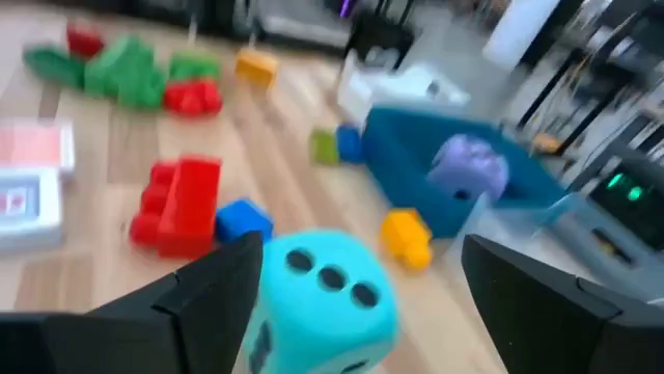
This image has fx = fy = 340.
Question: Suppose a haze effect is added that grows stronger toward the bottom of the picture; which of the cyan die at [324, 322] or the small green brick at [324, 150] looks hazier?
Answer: The cyan die.

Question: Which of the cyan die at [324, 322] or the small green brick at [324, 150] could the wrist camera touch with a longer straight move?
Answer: The small green brick.

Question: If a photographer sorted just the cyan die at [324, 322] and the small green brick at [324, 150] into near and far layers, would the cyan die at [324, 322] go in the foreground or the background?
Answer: The foreground.

